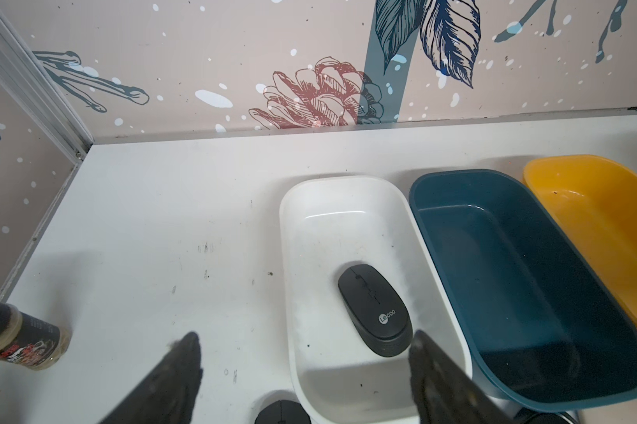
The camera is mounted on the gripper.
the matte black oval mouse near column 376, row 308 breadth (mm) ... 59
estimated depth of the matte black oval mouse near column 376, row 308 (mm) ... 286
